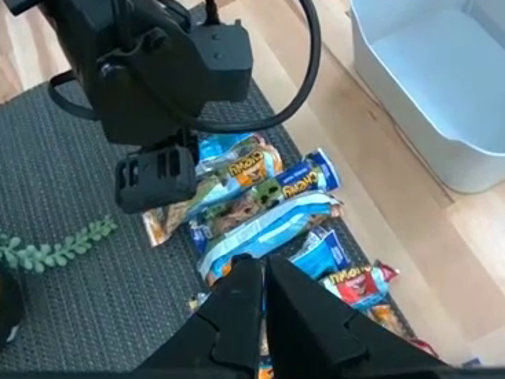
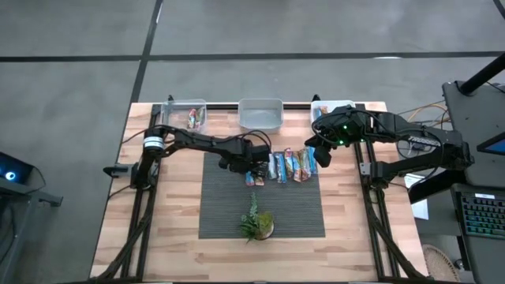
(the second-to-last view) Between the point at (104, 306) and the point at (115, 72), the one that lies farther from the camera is the point at (104, 306).
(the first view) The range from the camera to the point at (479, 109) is 40.7 centimetres.
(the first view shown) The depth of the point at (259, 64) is 47.0 centimetres.
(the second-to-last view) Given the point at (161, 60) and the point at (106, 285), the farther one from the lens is the point at (106, 285).
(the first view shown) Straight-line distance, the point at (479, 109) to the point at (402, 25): 11.2 centimetres.
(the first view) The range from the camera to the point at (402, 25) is 44.8 centimetres.
